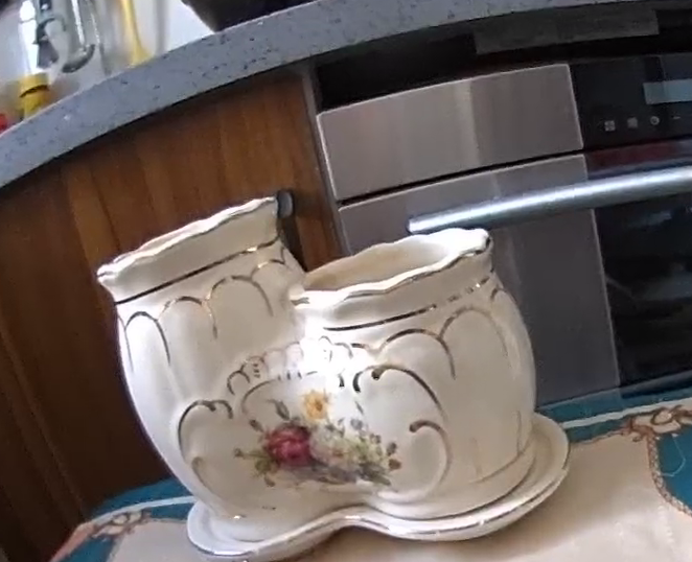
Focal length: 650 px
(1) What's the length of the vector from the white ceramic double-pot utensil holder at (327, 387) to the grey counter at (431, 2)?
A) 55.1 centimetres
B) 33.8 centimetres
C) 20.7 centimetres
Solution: B
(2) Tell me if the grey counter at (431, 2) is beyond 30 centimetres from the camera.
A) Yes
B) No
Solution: A
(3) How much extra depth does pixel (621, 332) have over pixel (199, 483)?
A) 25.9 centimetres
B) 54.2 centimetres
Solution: A
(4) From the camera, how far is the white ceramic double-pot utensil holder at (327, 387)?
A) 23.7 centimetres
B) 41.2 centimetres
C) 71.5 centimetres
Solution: A
